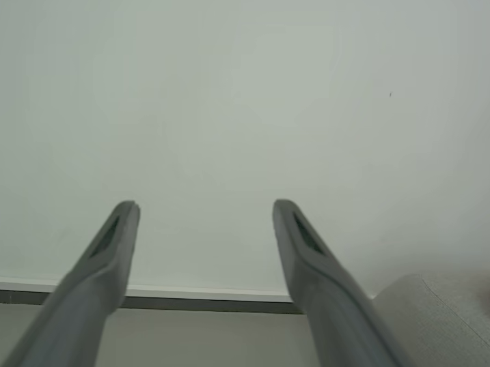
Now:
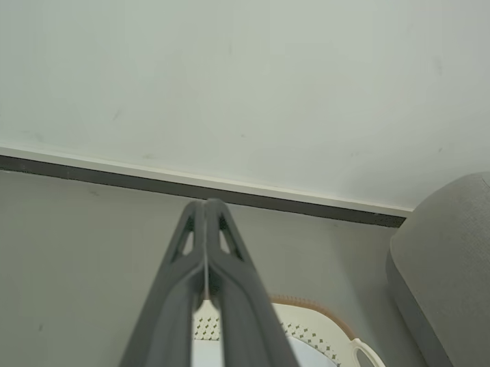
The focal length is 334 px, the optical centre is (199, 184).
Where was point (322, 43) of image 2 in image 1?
[259, 158]
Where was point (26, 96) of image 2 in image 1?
out of view
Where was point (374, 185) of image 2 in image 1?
hidden
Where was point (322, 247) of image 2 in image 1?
[286, 351]
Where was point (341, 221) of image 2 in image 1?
[301, 316]
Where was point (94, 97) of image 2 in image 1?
[38, 220]
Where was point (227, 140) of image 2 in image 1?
[178, 250]
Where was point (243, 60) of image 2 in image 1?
[186, 177]
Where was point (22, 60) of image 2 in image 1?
out of view
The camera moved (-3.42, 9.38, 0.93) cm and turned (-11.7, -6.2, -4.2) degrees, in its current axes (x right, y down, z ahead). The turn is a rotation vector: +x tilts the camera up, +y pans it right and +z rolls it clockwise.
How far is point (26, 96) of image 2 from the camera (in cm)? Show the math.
Match in image 1: out of view, so can't triangulate
Depth: about 68.2 cm
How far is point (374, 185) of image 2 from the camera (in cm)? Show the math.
Match in image 1: hidden, so can't triangulate
Depth: about 85.2 cm
